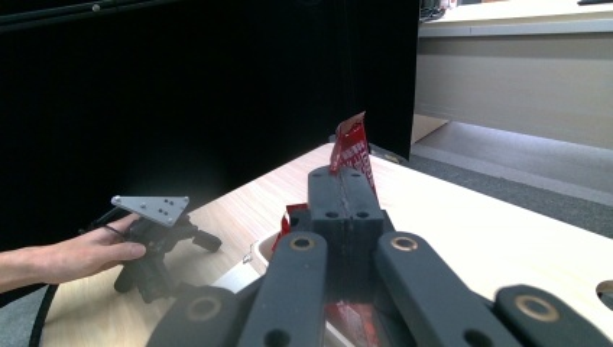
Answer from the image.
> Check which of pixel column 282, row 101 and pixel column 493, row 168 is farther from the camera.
Pixel column 493, row 168, I'd say.
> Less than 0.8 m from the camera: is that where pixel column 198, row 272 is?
yes
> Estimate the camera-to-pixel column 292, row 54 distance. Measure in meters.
Looks like 1.39 m.
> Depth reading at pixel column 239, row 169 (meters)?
Pixel column 239, row 169 sits about 1.41 m away.
